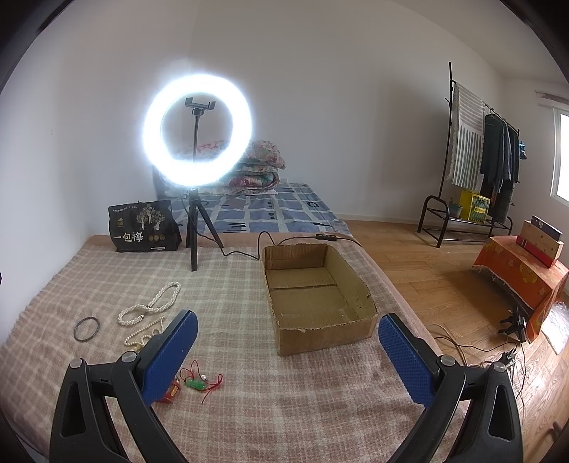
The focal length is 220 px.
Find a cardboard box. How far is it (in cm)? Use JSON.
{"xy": [323, 306], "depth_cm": 41.5}
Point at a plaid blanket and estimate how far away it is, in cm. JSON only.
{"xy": [336, 404], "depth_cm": 23.4}
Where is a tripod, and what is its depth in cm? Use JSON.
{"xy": [194, 201], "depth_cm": 51.1}
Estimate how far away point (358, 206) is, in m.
1.879
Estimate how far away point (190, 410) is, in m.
0.209
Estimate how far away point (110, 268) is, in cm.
46.7
